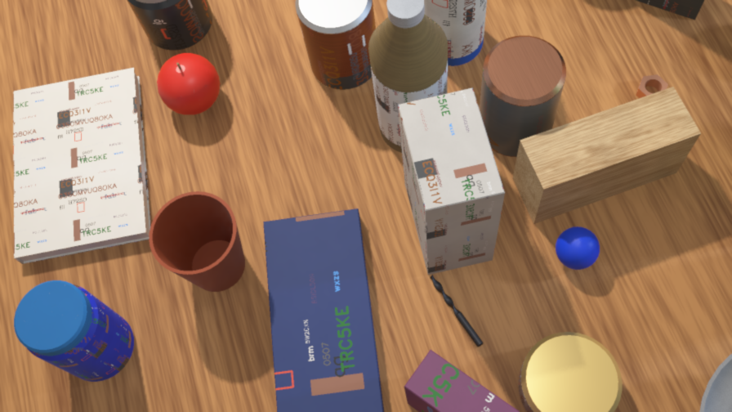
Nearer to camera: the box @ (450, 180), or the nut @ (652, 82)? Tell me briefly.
The box is closer.
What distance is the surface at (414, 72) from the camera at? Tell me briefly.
It's roughly 27.6 inches from the lens.
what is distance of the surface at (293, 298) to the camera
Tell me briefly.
Its depth is about 30.1 inches.
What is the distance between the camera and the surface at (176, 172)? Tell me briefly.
Around 33.5 inches.
